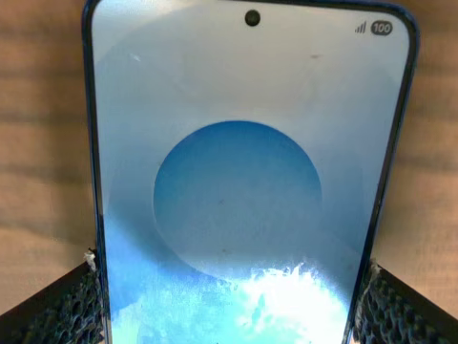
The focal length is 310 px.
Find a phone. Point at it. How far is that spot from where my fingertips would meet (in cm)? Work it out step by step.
Where the fingertips would meet: pixel (232, 282), depth ≈ 9.5 cm
Phone: pixel (248, 91), depth ≈ 6.7 cm
Ahead = object depth - fingertip depth = 6.7 - 9.5 = -2.8 cm
Right of the fingertips ≈ 0.4 cm
Down from the fingertips ≈ -5.1 cm
Total distance = √(ahead² + right² + down²) = √((-2.8)² + 0.4² + (-5.1)²) = 5.8 cm
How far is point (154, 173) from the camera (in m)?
0.073
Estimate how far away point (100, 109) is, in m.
0.068
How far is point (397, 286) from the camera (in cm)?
8.0
